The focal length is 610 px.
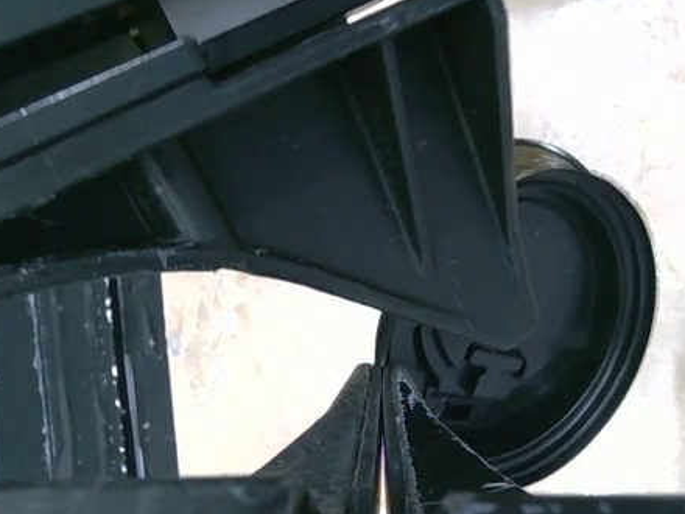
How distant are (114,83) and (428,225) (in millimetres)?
64

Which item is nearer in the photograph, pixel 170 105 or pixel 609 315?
pixel 170 105

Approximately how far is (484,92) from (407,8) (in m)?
0.026

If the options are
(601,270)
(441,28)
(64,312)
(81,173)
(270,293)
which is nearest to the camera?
(81,173)

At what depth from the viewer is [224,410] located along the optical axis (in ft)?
1.399

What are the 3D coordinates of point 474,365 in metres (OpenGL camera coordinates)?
(0.039, -0.032, -0.180)

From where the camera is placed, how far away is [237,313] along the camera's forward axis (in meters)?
0.424

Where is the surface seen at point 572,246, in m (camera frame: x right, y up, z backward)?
(0.069, 0.003, -0.181)

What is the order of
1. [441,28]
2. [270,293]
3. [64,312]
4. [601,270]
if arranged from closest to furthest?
1. [441,28]
2. [601,270]
3. [270,293]
4. [64,312]

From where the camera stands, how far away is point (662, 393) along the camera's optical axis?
34.1 centimetres

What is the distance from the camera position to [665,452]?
33.9cm

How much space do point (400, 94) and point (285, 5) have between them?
23 mm

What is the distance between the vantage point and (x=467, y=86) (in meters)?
0.119

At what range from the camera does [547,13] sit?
367 millimetres

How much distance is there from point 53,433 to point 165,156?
0.439m

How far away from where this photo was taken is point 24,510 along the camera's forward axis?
0.110 ft

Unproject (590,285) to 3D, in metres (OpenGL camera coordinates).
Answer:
(0.078, -0.009, -0.187)

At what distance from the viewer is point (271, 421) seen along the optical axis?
1.363 ft

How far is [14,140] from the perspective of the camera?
0.078 m

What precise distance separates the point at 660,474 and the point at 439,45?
1.071 feet

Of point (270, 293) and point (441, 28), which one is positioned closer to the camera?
point (441, 28)

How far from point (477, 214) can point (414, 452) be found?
0.058 meters

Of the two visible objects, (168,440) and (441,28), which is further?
(168,440)
